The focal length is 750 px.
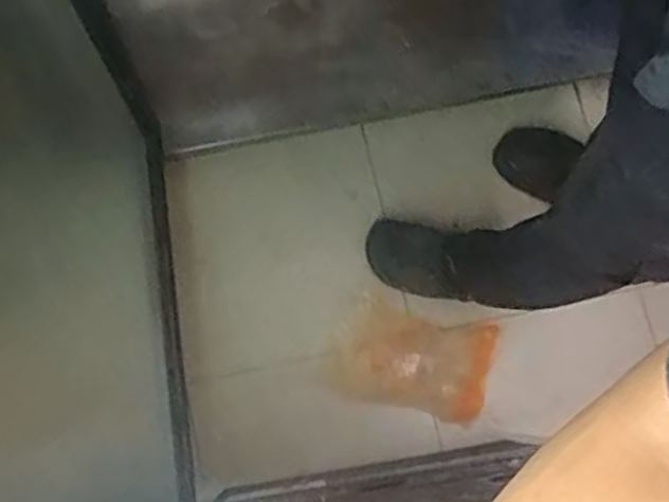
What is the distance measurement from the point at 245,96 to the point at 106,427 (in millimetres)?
557

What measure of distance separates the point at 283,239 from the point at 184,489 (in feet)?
1.389

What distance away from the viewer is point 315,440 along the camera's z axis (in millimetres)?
1173

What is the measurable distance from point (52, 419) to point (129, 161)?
1.313 feet

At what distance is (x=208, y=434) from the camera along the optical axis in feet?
3.735

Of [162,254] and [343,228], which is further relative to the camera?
[343,228]

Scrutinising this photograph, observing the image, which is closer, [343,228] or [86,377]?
[86,377]

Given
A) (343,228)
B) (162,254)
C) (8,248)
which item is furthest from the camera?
(343,228)

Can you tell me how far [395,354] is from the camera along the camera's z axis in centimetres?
122.7

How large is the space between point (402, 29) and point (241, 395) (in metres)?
0.656

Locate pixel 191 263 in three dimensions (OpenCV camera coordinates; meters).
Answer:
(-0.228, 0.019, 1.181)

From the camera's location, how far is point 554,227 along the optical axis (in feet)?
3.973

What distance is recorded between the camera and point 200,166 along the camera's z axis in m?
1.173

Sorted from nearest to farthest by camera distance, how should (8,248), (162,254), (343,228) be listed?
(8,248) → (162,254) → (343,228)

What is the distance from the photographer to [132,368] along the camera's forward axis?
45.43 inches

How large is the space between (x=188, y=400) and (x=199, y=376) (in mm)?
41

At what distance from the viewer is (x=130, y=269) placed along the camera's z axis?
1129 mm

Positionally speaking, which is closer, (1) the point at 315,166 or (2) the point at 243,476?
(2) the point at 243,476

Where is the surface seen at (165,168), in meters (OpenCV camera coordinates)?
(-0.264, -0.128, 1.158)

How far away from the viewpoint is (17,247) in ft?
3.459

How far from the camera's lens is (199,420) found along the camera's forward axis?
45.03 inches

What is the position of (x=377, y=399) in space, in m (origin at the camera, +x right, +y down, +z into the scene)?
(0.068, 0.239, 1.208)

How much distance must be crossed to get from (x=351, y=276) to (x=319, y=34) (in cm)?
40.0
